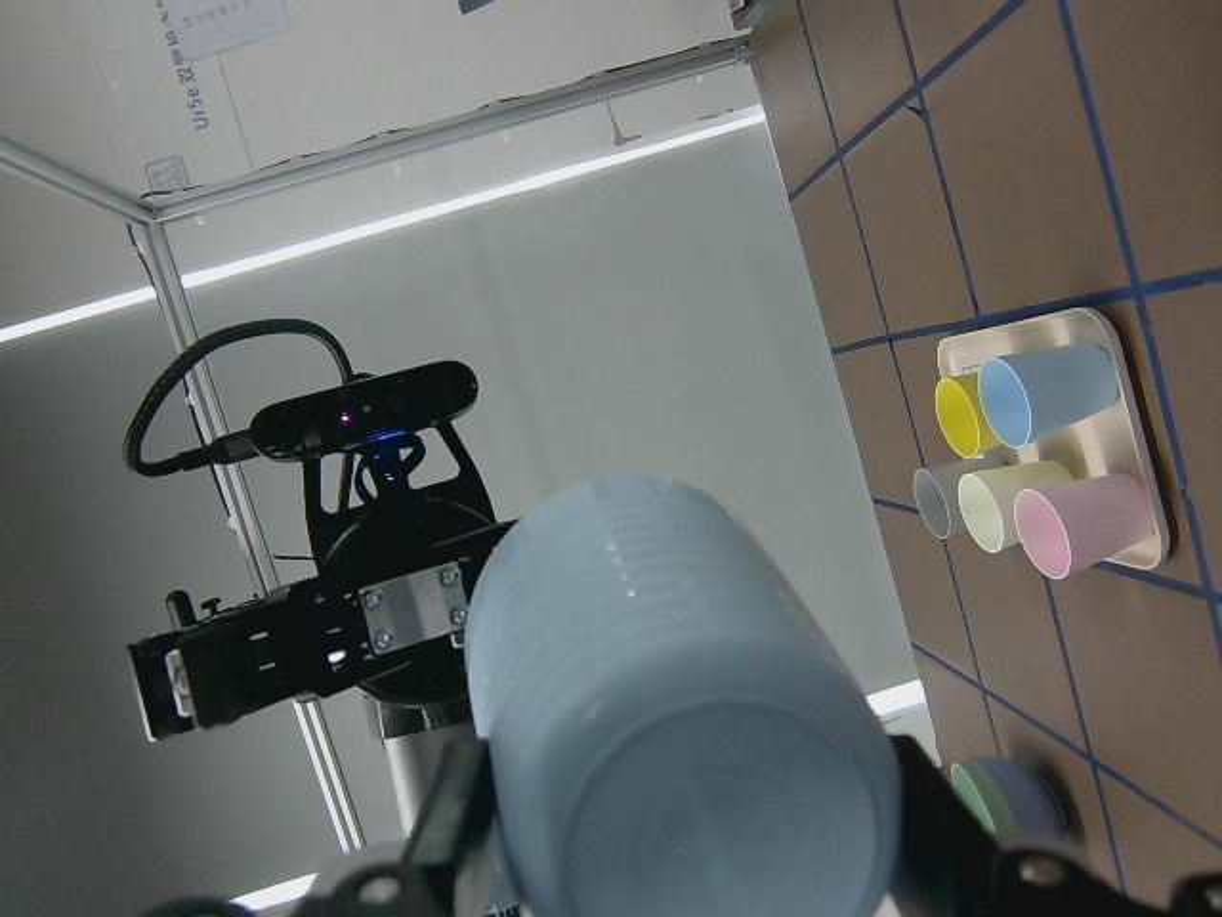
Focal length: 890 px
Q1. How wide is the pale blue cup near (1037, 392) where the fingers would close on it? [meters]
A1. I'd say 0.065 m.

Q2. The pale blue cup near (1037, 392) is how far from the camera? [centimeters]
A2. Maybe 68.1 cm.

